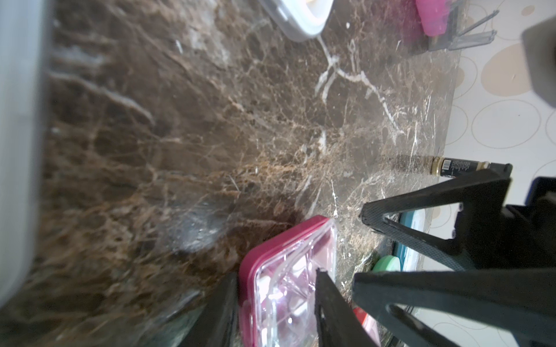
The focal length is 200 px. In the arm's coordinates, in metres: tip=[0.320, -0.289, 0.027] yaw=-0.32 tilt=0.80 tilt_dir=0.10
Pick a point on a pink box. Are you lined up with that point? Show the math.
Pink box: pixel (279, 266)
Where the gripper would land if lowered straight down: (275, 283)
Offset right in the image ≈ 0.003 m
Offset up in the image ≈ 0.007 m
Image right, in the arm's axes = (cos(yaw), sin(yaw)) = (cos(-0.32), sin(-0.32)) = (0.949, -0.315)
Image up, in the arm's axes = (-sin(yaw), cos(yaw)) = (0.315, 0.949)
Move = offset right · image right + offset up · image up = 0.003 · (0.949, -0.315) + 0.007 · (0.315, 0.949) = (0.005, 0.006) m
Target = tip + move = (0.320, -0.289) + (0.005, 0.006) = (0.325, -0.283) m
Distance to move = √(0.005² + 0.006²) = 0.008 m
Lined up (within 0.02 m)? 0.008 < 0.02, so yes
